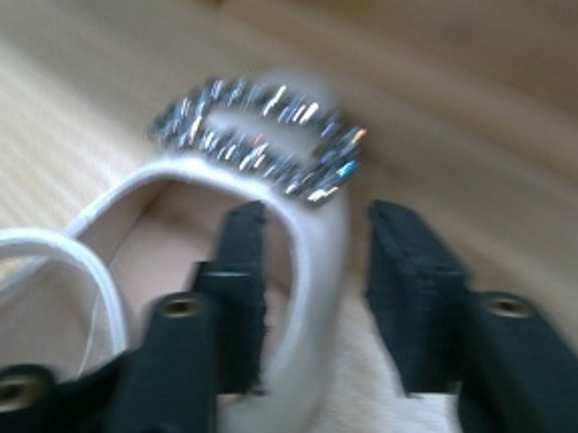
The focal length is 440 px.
Can you tell how far the shoe at <158, 260> is from the camera? Answer in m. No need to be exact. Return JSON.
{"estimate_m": 0.15}
Which lies at a shorter distance from the camera: pixel <570, 280> or pixel <43, 93>? Return JSON.
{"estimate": "pixel <570, 280>"}
How far is pixel <480, 139> from me, looking through this camera? Answer in m. No need to be exact. Return JSON.
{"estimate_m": 0.17}
Between pixel <85, 170> and pixel <264, 43>, which is at greater depth? Return JSON.
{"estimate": "pixel <264, 43>"}
If I'm looking through this camera, how far away is pixel <355, 242>? Answer in m. No need to be exact. Return JSON.
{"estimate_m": 0.15}
Pixel <91, 125> — depth? Answer in m. No need to be exact. Return JSON.
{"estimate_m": 0.19}
Calculate the distance from pixel <264, 43> to the shoe at <158, 260>. Answer in m. No need to be exact. Return JSON.
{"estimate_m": 0.12}
